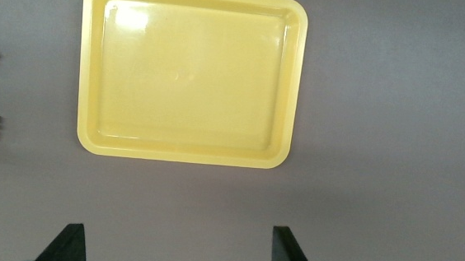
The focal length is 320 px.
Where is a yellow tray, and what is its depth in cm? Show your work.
Location: (190, 69)
Edge pixels: (80, 62), (298, 87)
Size in the image = √((298 - 80)² + (87 - 62)²) = 219 px
True size ≈ 33.0 cm
Distance = focal length · true size / size in the image = 320 · 33.0 / 219 = 48.2 cm
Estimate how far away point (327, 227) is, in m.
0.565
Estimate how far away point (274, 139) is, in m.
0.529
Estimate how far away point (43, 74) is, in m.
0.498
